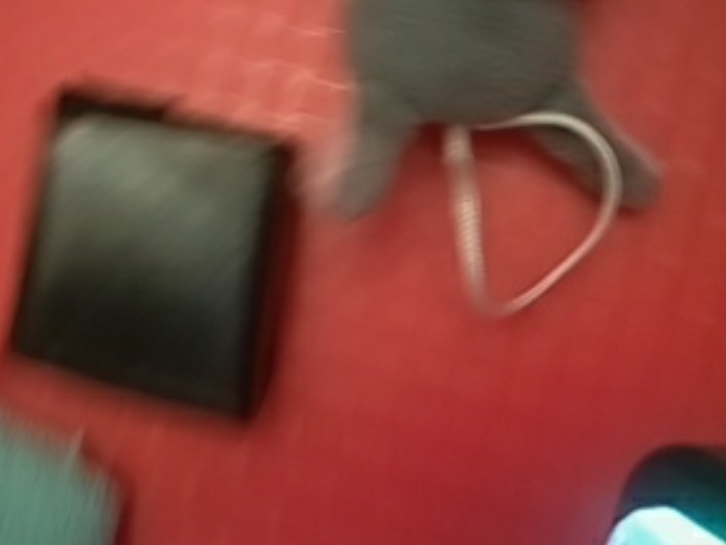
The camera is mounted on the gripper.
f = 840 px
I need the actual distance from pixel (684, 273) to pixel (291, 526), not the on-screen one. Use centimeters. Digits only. 8.3
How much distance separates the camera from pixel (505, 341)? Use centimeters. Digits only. 15.2
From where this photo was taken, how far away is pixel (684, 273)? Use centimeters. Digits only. 15.2
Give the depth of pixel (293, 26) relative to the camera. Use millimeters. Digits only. 153
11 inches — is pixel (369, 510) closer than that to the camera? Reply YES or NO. YES
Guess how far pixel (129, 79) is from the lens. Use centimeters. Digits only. 15.3
